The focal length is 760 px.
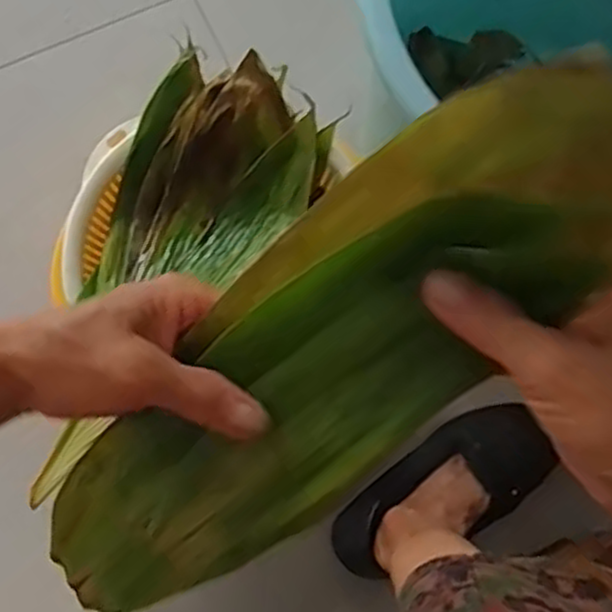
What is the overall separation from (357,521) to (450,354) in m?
0.416

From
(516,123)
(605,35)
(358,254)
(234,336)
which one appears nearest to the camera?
(516,123)

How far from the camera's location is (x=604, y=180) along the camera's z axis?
22.1 cm

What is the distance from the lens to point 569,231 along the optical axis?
0.786 feet

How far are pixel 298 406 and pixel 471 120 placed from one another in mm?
139

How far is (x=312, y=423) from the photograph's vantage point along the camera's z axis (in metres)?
0.314

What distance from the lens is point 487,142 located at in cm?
23.8

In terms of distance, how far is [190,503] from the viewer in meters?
0.342

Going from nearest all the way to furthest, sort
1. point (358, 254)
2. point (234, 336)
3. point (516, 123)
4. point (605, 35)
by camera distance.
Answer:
point (516, 123)
point (358, 254)
point (234, 336)
point (605, 35)

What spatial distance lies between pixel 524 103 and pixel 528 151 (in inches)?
0.74

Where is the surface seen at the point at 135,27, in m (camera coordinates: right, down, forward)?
(-0.180, -0.294, 0.776)

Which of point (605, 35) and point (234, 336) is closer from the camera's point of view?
point (234, 336)

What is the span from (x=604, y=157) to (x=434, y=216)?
59mm

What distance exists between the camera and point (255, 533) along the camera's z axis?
332mm

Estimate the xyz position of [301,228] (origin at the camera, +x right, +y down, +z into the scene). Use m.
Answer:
(-0.002, -0.030, 0.287)

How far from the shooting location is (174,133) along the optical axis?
652 mm

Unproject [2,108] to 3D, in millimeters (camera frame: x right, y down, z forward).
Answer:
(-315, -205, 760)

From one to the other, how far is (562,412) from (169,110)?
1.641 feet

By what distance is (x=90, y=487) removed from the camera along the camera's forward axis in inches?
14.46

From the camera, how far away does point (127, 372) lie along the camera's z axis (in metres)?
0.295

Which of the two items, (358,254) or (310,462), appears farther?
(310,462)

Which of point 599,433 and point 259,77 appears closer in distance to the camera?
point 599,433
